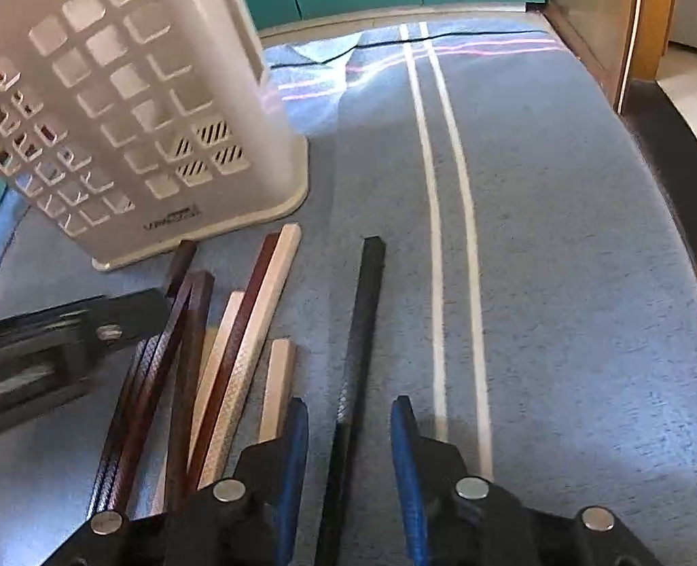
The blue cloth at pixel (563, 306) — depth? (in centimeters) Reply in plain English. The z-distance from the camera to the blue cloth at pixel (563, 306) is 12.5 centimeters.
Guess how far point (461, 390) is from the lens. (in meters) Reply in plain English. Measured from the camera, point (461, 390) is 0.123 meters away.
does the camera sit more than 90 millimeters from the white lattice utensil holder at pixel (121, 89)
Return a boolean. true
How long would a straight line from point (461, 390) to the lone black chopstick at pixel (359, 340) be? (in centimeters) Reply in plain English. Point (461, 390) and the lone black chopstick at pixel (359, 340) are 3.8 centimeters apart.
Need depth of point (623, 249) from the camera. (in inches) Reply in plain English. The distance between the lens and point (623, 249) is 5.0 inches.
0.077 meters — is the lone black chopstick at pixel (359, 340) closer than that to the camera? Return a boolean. false
